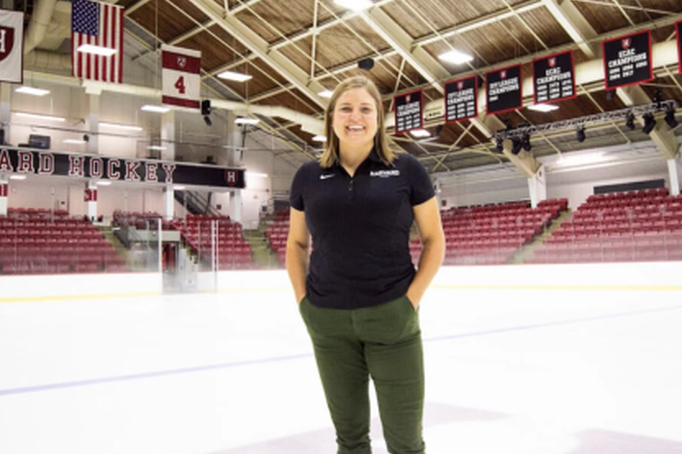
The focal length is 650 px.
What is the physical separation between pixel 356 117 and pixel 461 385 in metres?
3.34

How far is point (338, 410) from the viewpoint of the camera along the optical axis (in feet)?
6.61

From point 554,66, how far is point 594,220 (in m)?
4.81

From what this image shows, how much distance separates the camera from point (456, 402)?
4.27 metres

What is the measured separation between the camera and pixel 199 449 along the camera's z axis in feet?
10.9

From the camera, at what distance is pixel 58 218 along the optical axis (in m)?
24.2

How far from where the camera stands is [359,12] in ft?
65.7

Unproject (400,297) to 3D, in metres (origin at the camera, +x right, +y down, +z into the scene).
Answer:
(0.18, 0.21, 1.92)

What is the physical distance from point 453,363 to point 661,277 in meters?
12.9

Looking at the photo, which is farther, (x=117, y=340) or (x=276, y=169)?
(x=276, y=169)

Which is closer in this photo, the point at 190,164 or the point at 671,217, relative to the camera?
the point at 671,217

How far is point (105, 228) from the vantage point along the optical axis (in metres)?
22.8

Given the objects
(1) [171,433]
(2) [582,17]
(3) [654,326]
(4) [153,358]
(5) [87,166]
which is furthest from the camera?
(5) [87,166]

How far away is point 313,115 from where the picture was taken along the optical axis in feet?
98.8

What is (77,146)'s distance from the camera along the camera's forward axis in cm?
3047

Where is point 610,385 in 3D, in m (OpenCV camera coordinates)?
(1.95, 1.15, 4.59)

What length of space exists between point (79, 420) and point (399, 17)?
64.5ft

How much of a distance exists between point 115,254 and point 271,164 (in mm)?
16479

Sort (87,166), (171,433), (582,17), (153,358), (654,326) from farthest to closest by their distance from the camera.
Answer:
(87,166) → (582,17) → (654,326) → (153,358) → (171,433)

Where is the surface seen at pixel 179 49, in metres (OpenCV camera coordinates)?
(-4.79, -5.28, 19.71)

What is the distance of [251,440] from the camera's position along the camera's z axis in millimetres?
3500

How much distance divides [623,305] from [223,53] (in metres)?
21.3

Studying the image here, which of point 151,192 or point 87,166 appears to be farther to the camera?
point 151,192
